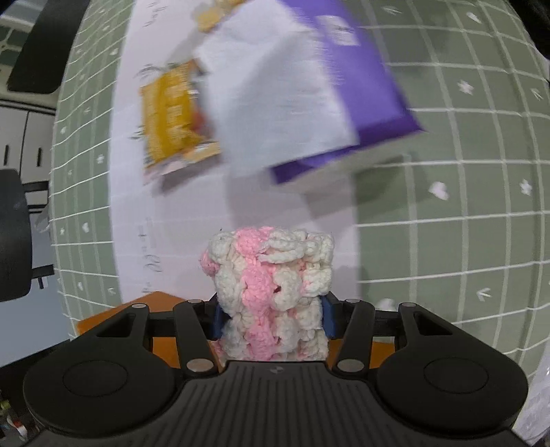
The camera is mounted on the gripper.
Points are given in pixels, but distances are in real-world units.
The vector from the point at (139, 225) to the point at (416, 186) has a length of 254 millimeters.
The vector from the point at (211, 211) to the point at (303, 312) has a length of 133 millimeters.
The vector from the point at (143, 219) to the point at (97, 156) has a length of 124 millimeters.
From where the picture was taken, the point at (139, 225) is about 240 millimeters away.
Of the point at (303, 312) and the point at (97, 156), the camera is farther from the point at (97, 156).
